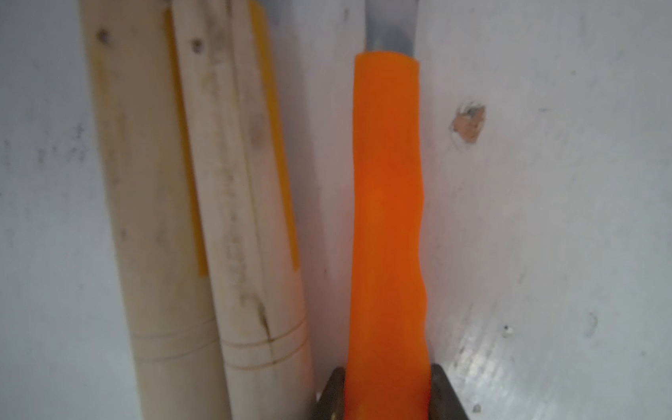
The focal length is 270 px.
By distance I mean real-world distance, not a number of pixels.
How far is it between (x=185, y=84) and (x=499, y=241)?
9.6cm

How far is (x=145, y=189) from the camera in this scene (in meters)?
0.071

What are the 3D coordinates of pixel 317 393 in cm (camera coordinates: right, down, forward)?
(-0.6, 6.1, 9.5)

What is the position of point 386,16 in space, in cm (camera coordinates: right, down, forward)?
(1.4, -5.0, 7.3)

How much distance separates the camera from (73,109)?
0.310 feet

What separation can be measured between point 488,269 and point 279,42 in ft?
0.301

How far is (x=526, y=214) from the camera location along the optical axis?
0.078 m

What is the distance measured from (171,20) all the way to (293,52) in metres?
0.030

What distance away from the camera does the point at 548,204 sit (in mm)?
77

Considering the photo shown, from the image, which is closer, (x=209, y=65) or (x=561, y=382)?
(x=209, y=65)

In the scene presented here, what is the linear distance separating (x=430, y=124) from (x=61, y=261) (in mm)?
134

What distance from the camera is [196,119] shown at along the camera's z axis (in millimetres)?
68

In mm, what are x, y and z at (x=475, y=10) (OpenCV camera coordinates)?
(39, -52, 72)

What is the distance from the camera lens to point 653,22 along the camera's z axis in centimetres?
6.6

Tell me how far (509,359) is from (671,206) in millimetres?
66

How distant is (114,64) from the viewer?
6.7 centimetres

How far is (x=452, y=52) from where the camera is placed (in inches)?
2.92

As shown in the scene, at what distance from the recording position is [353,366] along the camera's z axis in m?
0.077

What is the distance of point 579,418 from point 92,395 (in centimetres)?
18.2
